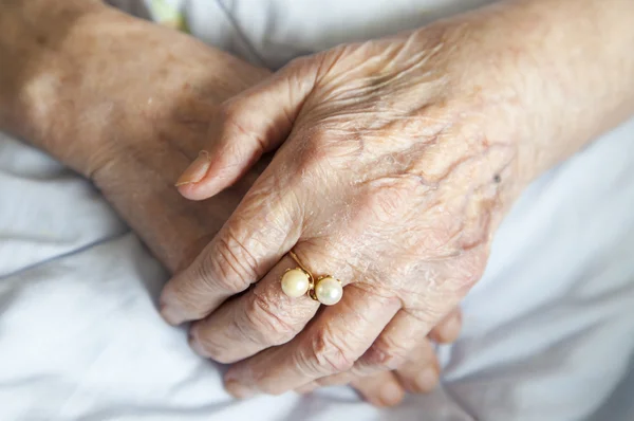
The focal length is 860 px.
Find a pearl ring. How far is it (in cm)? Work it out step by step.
Location: (311, 286)
Opposite edges: (283, 274), (341, 296)
Apparent size = √((341 - 283)² + (296 - 274)²) = 62 px
True size ≈ 1.9 cm
Depth = focal length · true size / apparent size = 860 · 1.9 / 62 = 26.4 cm
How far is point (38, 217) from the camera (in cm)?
30.4
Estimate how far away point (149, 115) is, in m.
0.32
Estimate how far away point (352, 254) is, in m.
0.27
